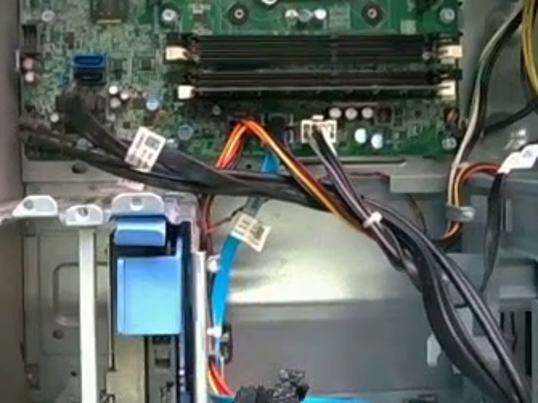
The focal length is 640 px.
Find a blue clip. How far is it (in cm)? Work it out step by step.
Pixel: (150, 270)
Endpoints: (149, 217), (149, 334)
Apparent span = 334 - 217 = 117 px
Physical span ~ 4.0 cm
Depth = focal length * physical span / apparent span = 640 * 4.0 / 117 = 21.9 cm
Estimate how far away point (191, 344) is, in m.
0.226
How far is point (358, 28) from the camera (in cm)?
35.8
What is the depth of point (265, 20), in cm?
35.5
